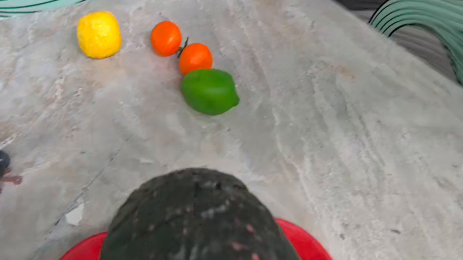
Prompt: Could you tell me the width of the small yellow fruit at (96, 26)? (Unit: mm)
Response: 51 mm.

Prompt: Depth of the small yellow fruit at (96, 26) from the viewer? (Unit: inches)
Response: 17.3 in.

